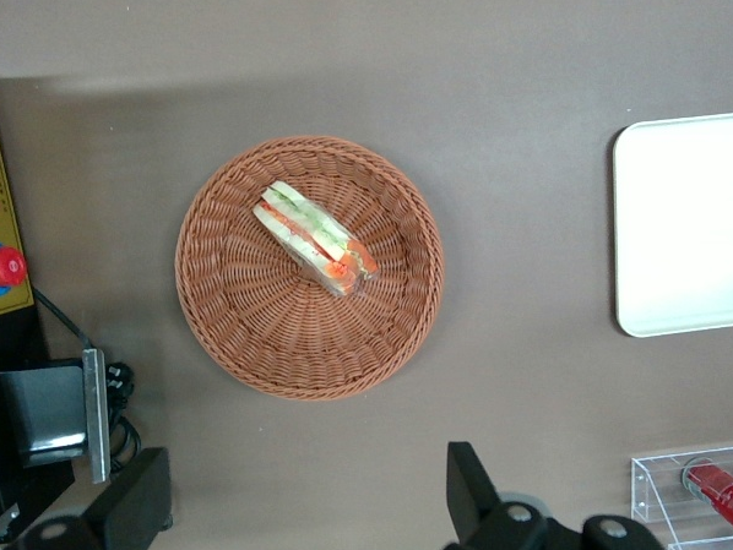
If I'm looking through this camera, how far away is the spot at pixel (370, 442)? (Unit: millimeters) 614 millimeters
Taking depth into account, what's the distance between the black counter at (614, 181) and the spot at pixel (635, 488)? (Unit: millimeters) This photo doesn't show any black counter.
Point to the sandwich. (315, 239)
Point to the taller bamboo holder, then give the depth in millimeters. I don't see any taller bamboo holder in this image.
